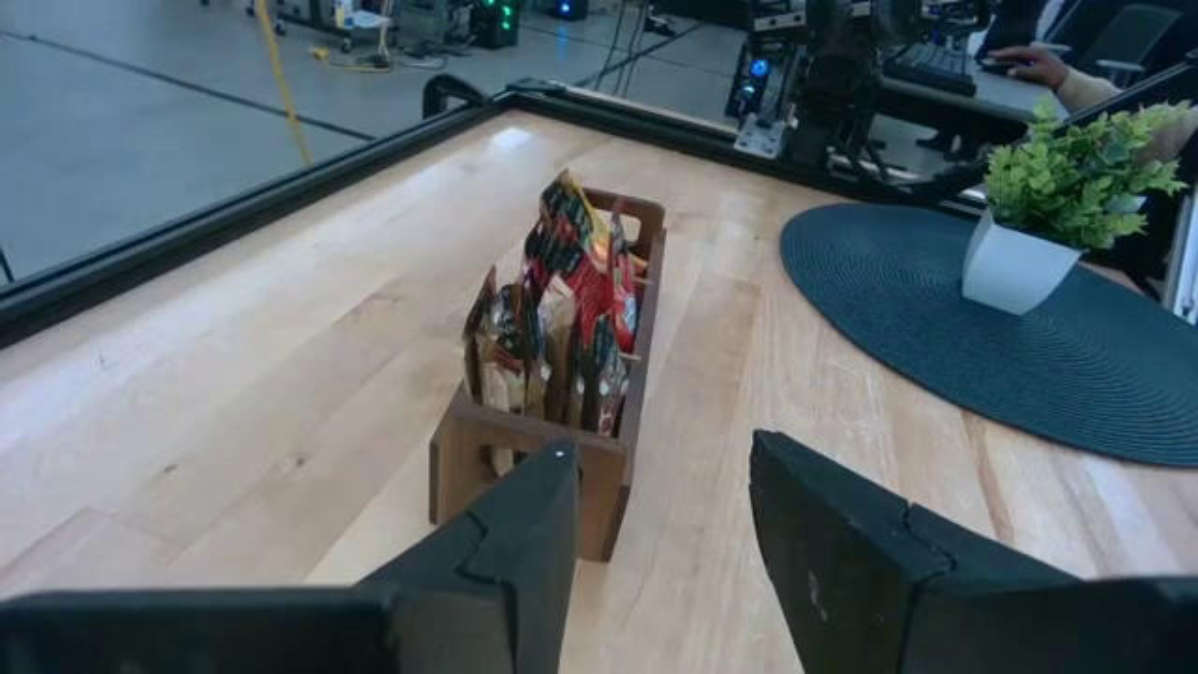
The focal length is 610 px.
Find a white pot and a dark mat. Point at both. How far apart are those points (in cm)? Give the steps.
White pot: pixel (1013, 263), depth ≈ 48.0 cm
Dark mat: pixel (936, 321), depth ≈ 47.1 cm
Gap across the image ≈ 8.2 cm
Depth gap = 48.0 - 47.1 = 0.9 cm
Distance = √(gap across the image² + depth gap²) = √(8.2² + 0.9²) = 8.2 cm
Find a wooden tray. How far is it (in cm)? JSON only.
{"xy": [598, 502], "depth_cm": 23.3}
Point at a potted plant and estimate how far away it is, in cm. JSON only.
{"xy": [1067, 178], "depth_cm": 43.6}
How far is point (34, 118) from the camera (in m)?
2.393
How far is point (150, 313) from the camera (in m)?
0.334
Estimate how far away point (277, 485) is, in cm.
25.8
